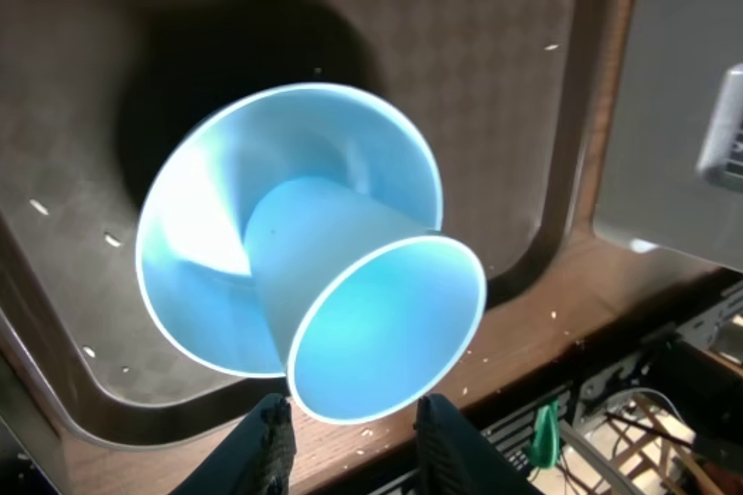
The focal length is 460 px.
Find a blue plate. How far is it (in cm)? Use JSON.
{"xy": [307, 129], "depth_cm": 19.2}
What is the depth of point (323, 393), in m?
0.161
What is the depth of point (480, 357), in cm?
34.8
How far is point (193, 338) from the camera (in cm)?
17.6
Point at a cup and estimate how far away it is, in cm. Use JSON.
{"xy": [370, 284], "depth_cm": 19.9}
